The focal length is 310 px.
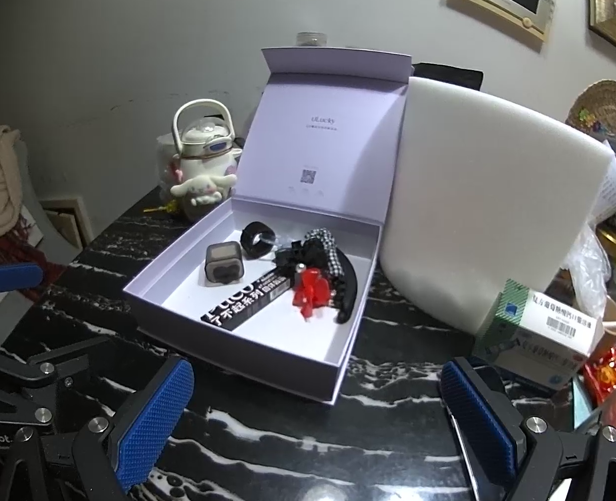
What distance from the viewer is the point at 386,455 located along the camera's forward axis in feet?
0.654

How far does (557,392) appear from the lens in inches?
8.91

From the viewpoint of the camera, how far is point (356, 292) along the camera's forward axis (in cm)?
33.4

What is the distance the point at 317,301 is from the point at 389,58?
1.117ft

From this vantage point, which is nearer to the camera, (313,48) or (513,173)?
(513,173)

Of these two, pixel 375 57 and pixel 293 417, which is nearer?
pixel 293 417

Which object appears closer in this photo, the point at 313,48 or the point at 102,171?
the point at 313,48

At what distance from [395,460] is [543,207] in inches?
9.60

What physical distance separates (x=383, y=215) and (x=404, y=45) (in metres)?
0.399

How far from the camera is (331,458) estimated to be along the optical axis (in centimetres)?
19.9

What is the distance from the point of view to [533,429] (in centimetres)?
5.8

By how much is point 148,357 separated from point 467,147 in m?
0.370

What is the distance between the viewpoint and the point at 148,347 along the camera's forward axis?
0.280 m

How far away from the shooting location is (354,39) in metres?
0.506

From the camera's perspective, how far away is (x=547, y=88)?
0.455 metres

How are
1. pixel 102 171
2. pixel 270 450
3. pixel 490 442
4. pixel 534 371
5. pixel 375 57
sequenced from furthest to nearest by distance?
pixel 102 171, pixel 375 57, pixel 534 371, pixel 270 450, pixel 490 442

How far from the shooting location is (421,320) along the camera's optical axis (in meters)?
0.326

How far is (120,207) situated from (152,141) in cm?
26.5

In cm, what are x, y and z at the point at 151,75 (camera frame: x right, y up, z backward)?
(-38.6, 43.5, -59.5)

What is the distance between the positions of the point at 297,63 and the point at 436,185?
0.978 feet

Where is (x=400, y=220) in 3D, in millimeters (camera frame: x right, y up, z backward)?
(111, 37, -357)

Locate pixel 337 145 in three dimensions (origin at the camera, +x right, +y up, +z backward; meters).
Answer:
(0.040, 0.146, -0.404)

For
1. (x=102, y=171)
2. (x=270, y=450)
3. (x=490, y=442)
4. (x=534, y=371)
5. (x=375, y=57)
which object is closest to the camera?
(x=490, y=442)
